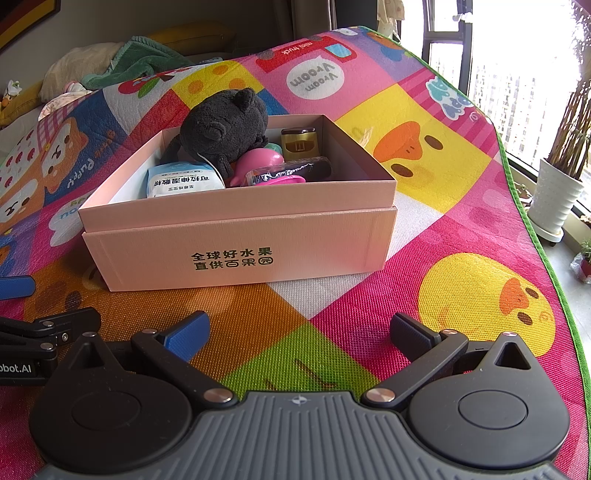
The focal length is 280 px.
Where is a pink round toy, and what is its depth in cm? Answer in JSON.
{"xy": [262, 161], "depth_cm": 24.2}
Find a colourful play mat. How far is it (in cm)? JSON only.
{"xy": [461, 222], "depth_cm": 24.8}
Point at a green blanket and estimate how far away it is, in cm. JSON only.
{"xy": [136, 62], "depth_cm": 61.2}
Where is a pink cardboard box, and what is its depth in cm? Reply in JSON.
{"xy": [236, 251], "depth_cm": 16.1}
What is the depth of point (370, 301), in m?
0.170
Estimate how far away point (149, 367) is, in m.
0.068
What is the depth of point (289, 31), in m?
0.608
